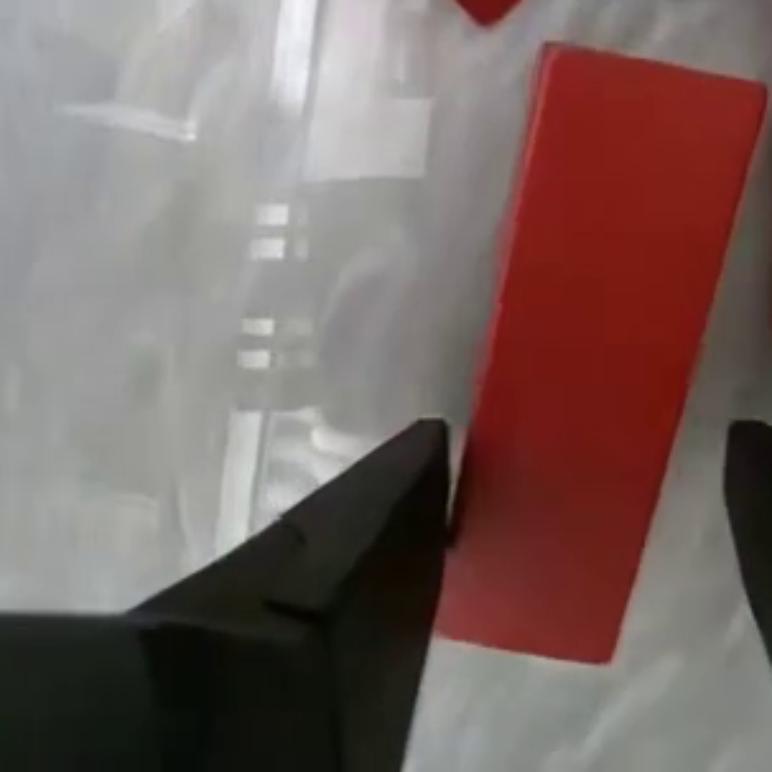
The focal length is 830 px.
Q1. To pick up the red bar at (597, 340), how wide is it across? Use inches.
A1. Roughly 1.0 in.

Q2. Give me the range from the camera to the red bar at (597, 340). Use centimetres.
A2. Roughly 9.4 cm.

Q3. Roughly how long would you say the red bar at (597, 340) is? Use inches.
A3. Roughly 2.9 in.

